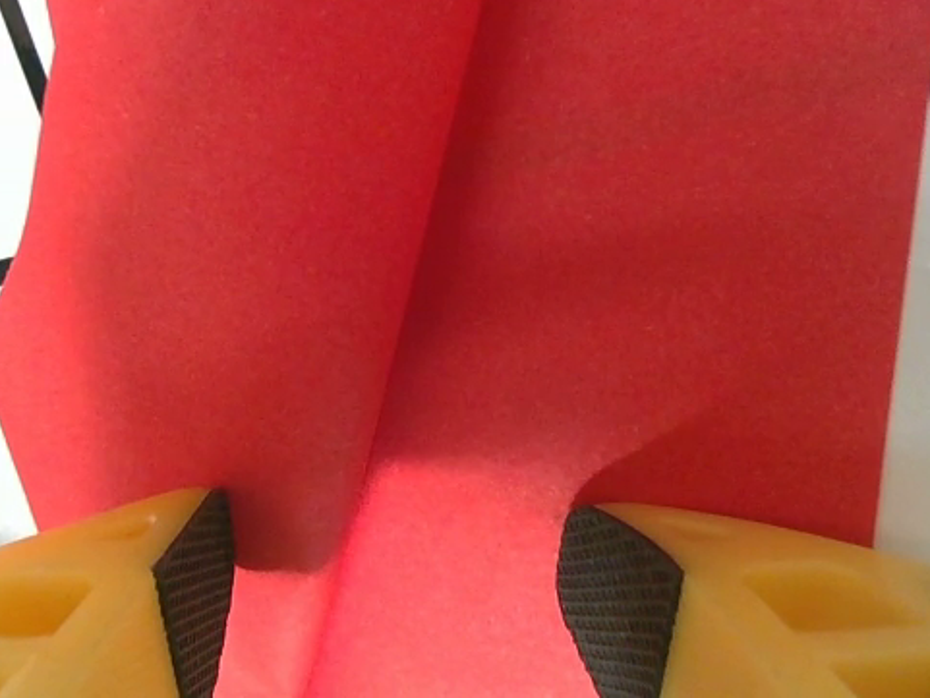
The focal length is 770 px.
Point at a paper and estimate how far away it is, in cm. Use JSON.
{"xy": [555, 118], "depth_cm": 6.8}
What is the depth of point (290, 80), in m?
0.074
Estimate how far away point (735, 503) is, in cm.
7.4
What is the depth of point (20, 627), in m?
0.071
